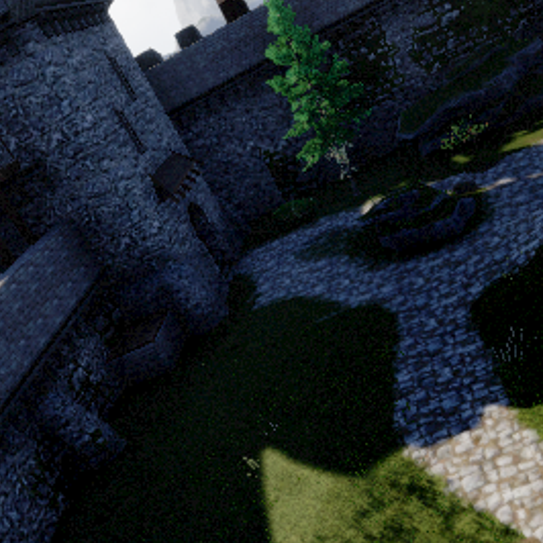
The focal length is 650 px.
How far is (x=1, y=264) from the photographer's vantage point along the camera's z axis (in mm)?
29426

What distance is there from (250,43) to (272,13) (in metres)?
7.54

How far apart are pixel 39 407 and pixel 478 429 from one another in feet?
47.3

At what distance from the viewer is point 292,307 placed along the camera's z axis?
2590 cm

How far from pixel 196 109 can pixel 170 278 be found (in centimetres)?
1547

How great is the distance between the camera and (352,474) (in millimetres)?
15680

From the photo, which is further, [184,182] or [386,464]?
[184,182]

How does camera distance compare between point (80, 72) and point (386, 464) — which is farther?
point (80, 72)

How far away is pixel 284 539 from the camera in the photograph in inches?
611

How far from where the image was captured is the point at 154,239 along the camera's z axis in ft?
93.9

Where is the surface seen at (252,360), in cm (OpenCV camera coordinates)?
(-67, 330, 2363)

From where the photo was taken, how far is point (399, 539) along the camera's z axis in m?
13.7

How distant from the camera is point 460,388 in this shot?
1630cm

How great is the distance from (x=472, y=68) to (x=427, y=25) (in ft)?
15.8

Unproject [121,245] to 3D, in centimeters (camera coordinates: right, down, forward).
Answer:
(-647, -101, 2884)

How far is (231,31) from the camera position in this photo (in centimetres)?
3794

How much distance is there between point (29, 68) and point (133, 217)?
6794 millimetres

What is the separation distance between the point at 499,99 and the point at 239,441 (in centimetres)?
2267

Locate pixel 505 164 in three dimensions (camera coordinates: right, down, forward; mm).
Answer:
(10063, -4507, 28136)

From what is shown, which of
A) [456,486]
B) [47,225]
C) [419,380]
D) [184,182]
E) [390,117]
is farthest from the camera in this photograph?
[390,117]

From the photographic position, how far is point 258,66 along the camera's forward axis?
38.6m

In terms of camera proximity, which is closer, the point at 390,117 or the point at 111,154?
the point at 111,154

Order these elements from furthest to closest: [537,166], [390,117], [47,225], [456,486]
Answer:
[390,117]
[47,225]
[537,166]
[456,486]
